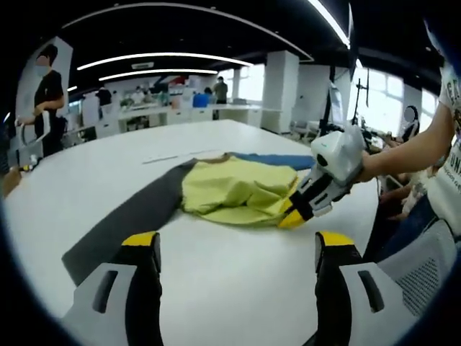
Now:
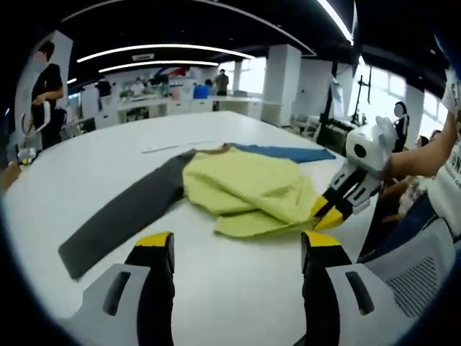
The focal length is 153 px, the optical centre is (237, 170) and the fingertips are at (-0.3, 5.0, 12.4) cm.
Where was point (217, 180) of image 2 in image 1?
[217, 189]
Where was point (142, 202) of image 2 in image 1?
[145, 211]
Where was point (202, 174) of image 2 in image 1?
[202, 183]
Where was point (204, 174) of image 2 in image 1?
[204, 183]
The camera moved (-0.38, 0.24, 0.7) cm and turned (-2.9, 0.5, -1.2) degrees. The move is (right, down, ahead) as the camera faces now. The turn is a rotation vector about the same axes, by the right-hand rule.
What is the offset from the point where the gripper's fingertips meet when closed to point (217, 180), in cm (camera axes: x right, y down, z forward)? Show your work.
Match in image 1: (217, 189)
Lens distortion: small
Corrected for the turn = (217, 189) rotated by (2.9, -0.5, 1.2) degrees = (215, 181)
Parallax in x = 215 - 217 = -2 px, too small to triangulate
Depth ≈ 32.7 cm
Right of the camera = (x - centre x) × depth / focal length = (217 - 237) × 32.7 / 153 = -4.3 cm
Down from the camera = (y - centre y) × depth / focal length = (180 - 170) × 32.7 / 153 = 2.1 cm
From the fingertips = (right, down, depth) - fingertips = (-4.3, 2.1, 32.7) - (-0.3, 5.0, 12.4) = (-4.0, -2.9, 20.3) cm
If I closed now, would that point be between the fingertips? no
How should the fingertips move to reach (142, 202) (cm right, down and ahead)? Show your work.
Match in image 1: (145, 211)
Lens distortion: too large to triangulate
Depth ≈ 25.3 cm
Right of the camera ≈ -18.3 cm
Down from the camera ≈ 6.1 cm
From the fingertips = (right, down, depth) - fingertips = (-18.3, 6.1, 25.3) - (-0.3, 5.0, 12.4) = (-18.0, 1.1, 12.9) cm
If I closed now, would that point be between the fingertips? no
